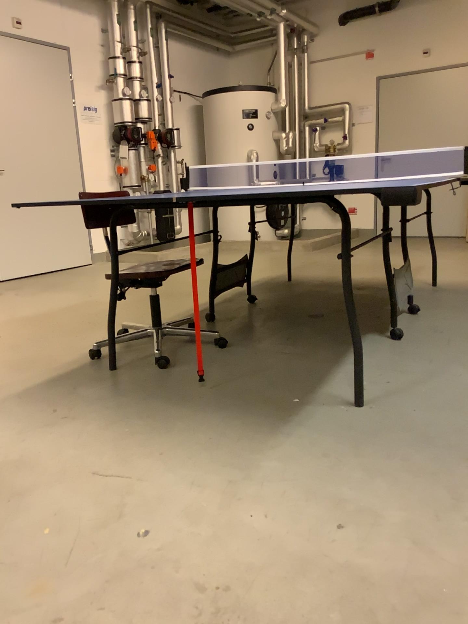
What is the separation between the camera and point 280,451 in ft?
5.04

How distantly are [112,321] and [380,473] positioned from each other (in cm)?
136

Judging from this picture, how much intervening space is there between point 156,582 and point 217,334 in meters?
1.76

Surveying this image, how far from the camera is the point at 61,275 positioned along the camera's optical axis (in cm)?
497

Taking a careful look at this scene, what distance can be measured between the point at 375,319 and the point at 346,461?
1.57 m

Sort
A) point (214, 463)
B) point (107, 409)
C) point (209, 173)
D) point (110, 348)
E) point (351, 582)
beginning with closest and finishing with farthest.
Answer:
point (351, 582) → point (214, 463) → point (107, 409) → point (110, 348) → point (209, 173)

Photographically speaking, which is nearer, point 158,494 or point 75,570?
point 75,570

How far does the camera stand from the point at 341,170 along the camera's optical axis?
258 centimetres

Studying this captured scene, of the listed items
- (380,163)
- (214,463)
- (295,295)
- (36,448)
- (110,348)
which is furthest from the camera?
(295,295)

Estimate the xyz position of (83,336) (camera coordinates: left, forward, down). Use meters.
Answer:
(0.84, 2.88, 0.17)

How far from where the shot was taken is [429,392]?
1.88m

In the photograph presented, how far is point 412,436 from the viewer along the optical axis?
158cm

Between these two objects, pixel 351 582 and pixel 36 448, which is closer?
pixel 351 582

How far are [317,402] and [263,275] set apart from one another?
2.48 metres

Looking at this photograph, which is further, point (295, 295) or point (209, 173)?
point (295, 295)

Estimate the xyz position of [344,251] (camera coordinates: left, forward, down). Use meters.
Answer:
(-0.39, 1.80, -0.19)

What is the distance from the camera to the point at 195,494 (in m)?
1.33

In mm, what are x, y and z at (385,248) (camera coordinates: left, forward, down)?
(-745, 2533, -277)

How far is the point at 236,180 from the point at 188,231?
27.6 inches

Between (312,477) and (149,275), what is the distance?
1350 millimetres

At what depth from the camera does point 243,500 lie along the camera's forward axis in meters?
1.30

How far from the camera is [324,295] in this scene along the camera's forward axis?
3.60 meters

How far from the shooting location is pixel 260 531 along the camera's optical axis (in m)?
1.18
